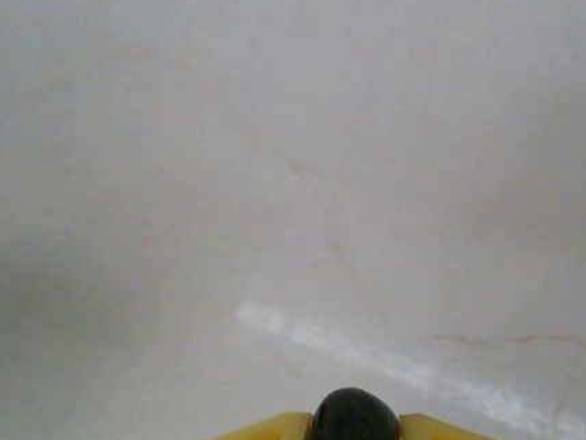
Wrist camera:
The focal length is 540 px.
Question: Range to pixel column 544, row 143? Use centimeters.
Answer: roughly 12.5 cm

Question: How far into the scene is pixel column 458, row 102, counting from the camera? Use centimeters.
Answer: roughly 13.3 cm

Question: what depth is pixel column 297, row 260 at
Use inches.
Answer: roughly 6.3 in

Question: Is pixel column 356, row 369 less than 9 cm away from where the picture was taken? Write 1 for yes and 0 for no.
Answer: 0

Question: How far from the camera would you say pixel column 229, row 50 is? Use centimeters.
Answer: roughly 16.0 cm

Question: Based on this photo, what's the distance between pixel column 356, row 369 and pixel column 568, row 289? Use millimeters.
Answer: roughly 64 mm

